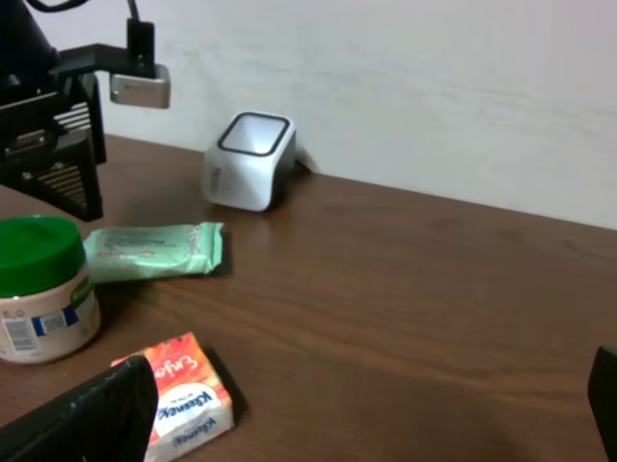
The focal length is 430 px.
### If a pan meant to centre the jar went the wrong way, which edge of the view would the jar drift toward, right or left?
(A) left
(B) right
A

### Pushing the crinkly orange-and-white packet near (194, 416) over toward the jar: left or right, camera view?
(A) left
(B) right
A

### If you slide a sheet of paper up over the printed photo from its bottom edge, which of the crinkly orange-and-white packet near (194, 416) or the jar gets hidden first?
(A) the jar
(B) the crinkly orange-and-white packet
B

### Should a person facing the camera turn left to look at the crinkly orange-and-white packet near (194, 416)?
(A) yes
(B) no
B

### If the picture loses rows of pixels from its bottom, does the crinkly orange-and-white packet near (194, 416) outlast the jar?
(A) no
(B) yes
A

